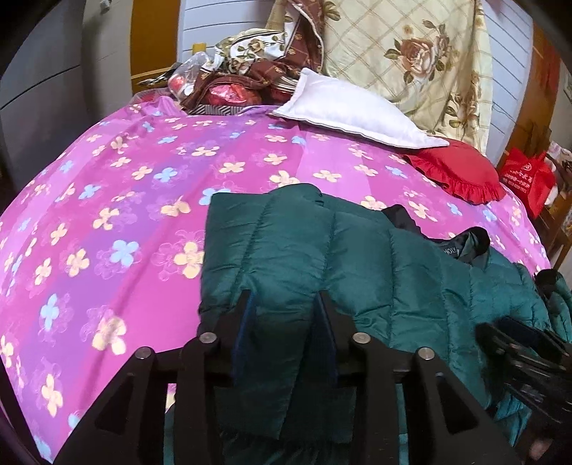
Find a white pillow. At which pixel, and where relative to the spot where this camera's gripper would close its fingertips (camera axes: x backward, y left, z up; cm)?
(350,111), offset (-31.1, -15.3, 33.9)

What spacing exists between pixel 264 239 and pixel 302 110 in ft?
1.38

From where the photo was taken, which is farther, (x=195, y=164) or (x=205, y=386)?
(x=195, y=164)

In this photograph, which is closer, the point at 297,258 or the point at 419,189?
the point at 297,258

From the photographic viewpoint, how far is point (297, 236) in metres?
0.15

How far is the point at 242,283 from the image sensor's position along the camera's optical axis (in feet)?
0.40

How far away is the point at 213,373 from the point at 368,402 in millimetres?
50

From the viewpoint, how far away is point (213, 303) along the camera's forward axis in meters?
0.12

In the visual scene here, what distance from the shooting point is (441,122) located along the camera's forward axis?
606 millimetres

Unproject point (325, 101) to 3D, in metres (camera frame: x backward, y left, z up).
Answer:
(-0.451, -0.096, 0.336)

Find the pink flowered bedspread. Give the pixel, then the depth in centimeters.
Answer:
(107, 200), 23.6 centimeters

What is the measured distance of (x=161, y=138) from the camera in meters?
0.38

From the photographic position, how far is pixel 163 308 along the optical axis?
0.513 feet

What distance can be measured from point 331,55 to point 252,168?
64.7cm

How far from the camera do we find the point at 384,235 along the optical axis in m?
0.16

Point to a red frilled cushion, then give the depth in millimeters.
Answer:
[461, 175], 365 millimeters

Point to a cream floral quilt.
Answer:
[411,61]

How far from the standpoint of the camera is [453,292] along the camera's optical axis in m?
0.13

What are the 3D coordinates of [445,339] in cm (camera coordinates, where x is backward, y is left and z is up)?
(-10.9, -10.8, -6.7)

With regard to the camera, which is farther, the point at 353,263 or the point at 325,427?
the point at 353,263

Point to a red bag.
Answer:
(529, 179)

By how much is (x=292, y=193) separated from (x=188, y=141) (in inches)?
12.19

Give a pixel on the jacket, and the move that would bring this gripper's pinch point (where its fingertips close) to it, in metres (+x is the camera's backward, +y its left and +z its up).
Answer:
[304,250], offset (-0.010, -0.012, 0.028)
